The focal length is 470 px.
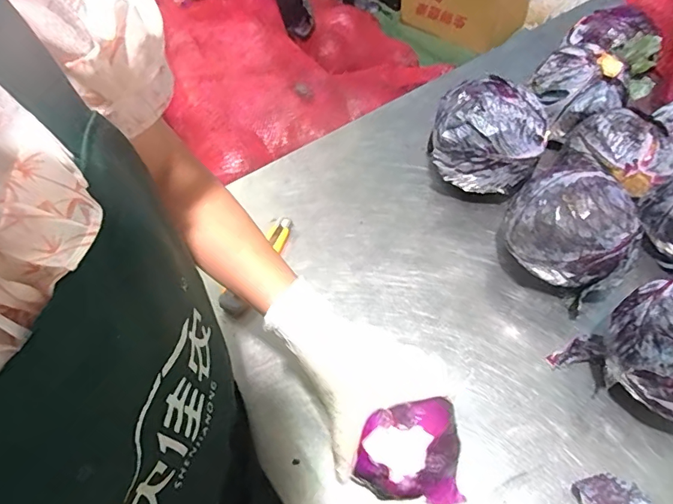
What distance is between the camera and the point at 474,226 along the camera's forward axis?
0.652 metres

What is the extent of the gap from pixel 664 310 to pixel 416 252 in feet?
0.934

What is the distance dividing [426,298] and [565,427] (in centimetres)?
20.3

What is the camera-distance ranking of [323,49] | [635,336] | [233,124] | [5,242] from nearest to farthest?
1. [5,242]
2. [635,336]
3. [233,124]
4. [323,49]

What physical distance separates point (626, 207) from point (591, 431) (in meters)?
0.239

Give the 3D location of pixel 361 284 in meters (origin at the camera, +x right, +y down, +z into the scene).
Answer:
(0.032, 0.042, 0.604)

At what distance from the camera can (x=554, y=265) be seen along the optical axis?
516mm

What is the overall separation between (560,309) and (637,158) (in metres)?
0.207

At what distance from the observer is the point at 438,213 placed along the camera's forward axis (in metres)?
0.666

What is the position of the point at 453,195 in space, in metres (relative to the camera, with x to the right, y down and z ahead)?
(0.173, -0.084, 0.685)

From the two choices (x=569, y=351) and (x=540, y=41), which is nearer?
(x=569, y=351)

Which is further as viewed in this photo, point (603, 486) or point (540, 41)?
point (540, 41)

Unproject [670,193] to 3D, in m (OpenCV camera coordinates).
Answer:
(0.410, -0.072, 0.567)

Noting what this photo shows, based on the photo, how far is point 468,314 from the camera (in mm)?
570

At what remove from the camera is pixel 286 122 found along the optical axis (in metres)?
0.907

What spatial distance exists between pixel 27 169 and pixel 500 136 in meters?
0.515

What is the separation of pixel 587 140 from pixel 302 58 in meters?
0.631

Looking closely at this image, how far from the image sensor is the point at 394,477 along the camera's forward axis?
380 millimetres

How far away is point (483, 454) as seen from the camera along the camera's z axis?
472 mm

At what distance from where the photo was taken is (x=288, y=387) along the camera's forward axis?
517 mm

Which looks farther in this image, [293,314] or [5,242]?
[293,314]

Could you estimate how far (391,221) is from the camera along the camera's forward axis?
0.660 metres

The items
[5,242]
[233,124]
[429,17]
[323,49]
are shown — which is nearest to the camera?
[5,242]
